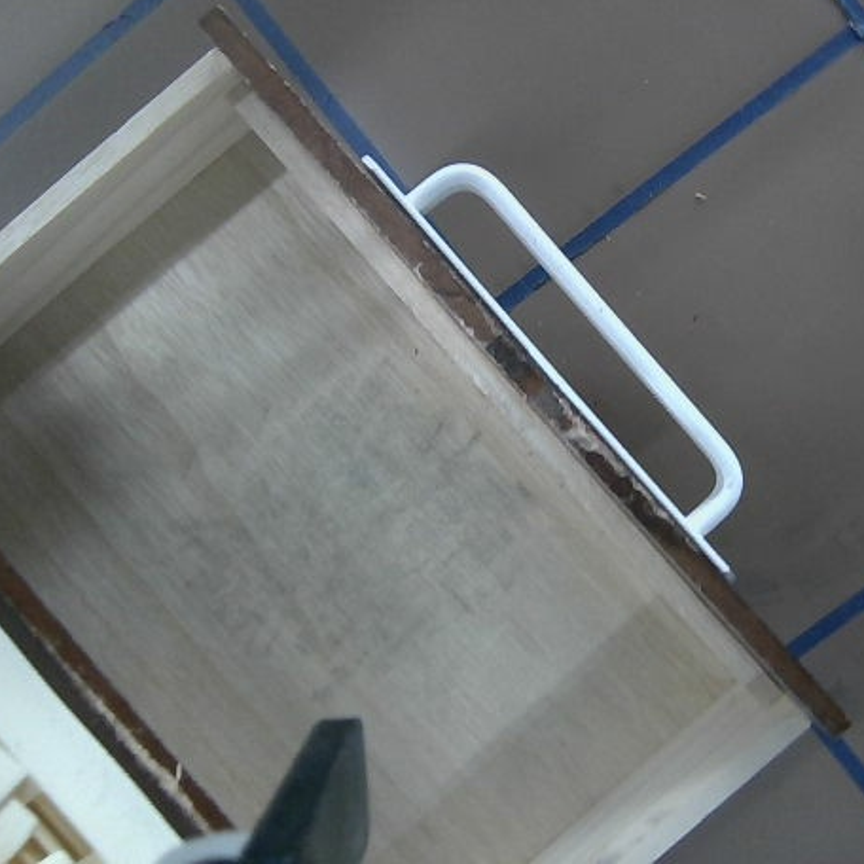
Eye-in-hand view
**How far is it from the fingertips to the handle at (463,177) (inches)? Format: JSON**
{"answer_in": 8.4}

